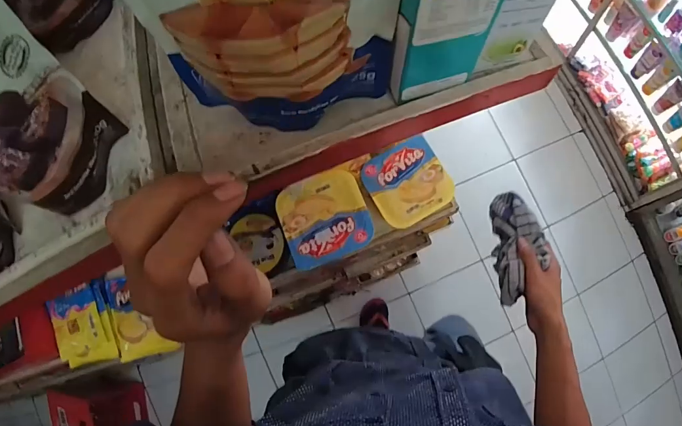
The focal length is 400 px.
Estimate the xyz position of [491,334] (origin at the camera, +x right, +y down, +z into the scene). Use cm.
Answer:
(49.3, 41.5, 124.1)

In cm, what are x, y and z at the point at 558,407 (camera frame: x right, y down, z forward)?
(26.4, 25.1, 40.8)

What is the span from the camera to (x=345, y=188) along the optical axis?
1.683 ft

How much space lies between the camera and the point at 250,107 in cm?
19.0

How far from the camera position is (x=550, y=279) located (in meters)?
0.52

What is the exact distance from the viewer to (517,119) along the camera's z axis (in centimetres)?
145.4

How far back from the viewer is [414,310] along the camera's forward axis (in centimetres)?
138.4

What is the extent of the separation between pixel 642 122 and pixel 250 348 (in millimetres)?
1747

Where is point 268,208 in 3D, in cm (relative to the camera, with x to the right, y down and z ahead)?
(-10.2, -0.6, 55.6)

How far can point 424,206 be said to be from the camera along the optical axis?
0.55 m

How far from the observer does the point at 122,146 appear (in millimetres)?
214

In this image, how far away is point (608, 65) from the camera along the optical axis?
49.76 inches

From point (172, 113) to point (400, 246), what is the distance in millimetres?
810

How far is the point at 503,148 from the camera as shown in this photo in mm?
1443
